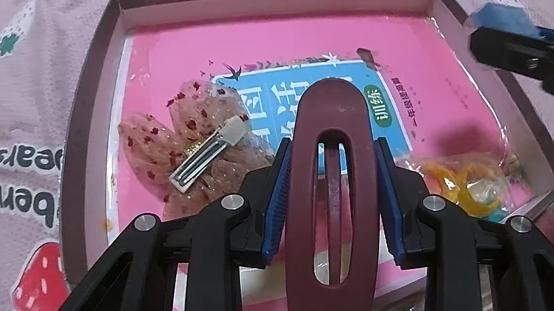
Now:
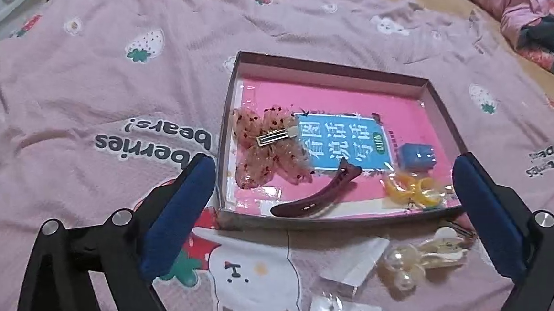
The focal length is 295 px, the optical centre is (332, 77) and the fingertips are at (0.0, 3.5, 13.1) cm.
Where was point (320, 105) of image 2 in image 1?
[261, 53]
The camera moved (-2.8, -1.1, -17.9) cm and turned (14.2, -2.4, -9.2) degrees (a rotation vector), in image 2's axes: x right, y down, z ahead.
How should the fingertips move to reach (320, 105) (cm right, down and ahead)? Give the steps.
In image 1: (261, 53)
Lens distortion: small
Without the rotation = (261, 53) rotated by (-14.2, 2.4, 9.2) degrees = (272, 116)
Shift in x = 272 - 320 = -48 px
Pixels from centre = 272 - 332 = -60 px
Depth = (focal length · move right - pixels from centre · move ahead) / shift = (295 · (-2.8) - (-60) · (-17.9)) / (-48) = (-826 - 1074) / (-48) = -1900 / (-48) = 39.6 cm
Right of the camera = (x - centre x) · depth / focal length = (320 - 332) · 39.6 / 295 = -1.6 cm
Down from the camera = (y - centre y) · depth / focal length = (105 - 77) · 39.6 / 295 = 3.8 cm
Offset = (right, down, depth) - fingertips = (-1.6, 3.8, 39.6) - (0.0, 3.5, 13.1) = (-1.6, 0.3, 26.5) cm
Between the fingers? no
